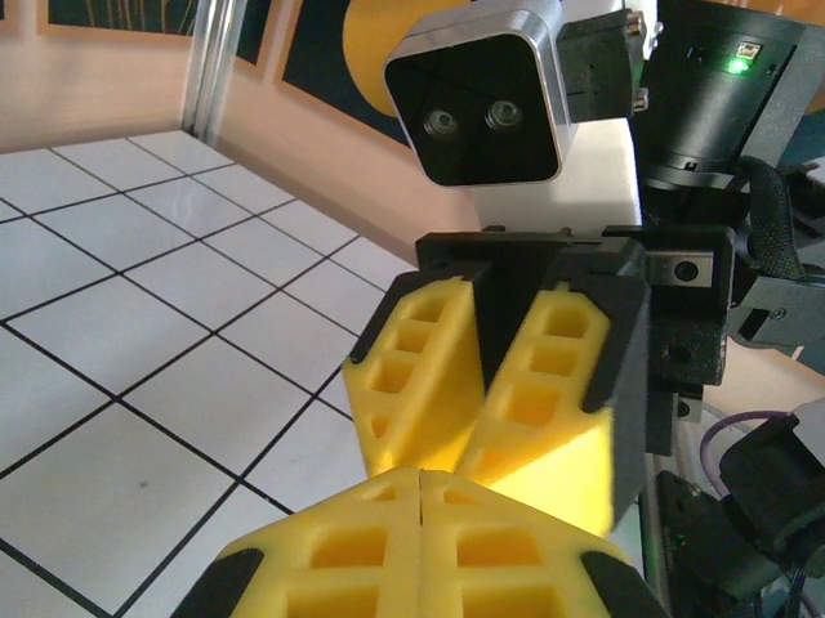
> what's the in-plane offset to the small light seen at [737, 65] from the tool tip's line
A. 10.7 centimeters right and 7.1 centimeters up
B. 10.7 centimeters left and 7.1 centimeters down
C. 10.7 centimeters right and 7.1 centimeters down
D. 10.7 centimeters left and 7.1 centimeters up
A.
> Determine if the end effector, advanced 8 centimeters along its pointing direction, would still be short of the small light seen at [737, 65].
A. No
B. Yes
B.
